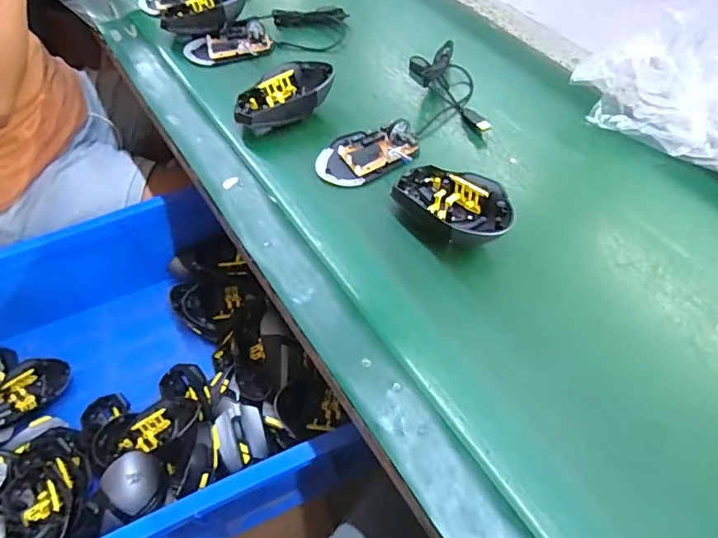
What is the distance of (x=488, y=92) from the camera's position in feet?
1.903

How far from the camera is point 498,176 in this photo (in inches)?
20.28

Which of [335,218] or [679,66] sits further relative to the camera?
[679,66]

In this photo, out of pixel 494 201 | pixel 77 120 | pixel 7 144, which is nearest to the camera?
pixel 494 201

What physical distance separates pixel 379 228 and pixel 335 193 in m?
0.063

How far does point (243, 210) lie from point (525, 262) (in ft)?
0.904

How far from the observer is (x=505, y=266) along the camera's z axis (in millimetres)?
450

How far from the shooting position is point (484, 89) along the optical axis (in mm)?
582

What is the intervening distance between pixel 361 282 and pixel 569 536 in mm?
248

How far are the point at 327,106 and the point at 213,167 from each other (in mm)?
157

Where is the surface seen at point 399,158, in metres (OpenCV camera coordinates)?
(0.042, -0.116, 0.514)

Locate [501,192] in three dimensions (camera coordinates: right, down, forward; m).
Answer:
(0.128, -0.069, 0.442)

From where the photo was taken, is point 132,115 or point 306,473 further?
point 132,115

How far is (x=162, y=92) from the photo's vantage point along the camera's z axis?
59.5 cm

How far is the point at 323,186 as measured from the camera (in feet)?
1.666

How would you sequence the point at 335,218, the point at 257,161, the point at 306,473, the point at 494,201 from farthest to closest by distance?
the point at 306,473 > the point at 257,161 > the point at 335,218 > the point at 494,201

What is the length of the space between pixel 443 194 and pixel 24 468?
1.996 feet

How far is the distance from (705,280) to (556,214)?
0.448 ft

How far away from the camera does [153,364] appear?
750mm

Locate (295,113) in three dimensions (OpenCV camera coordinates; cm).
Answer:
(-7.0, -16.9, 53.4)

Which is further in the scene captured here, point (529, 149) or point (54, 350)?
point (54, 350)

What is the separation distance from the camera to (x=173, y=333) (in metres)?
0.769
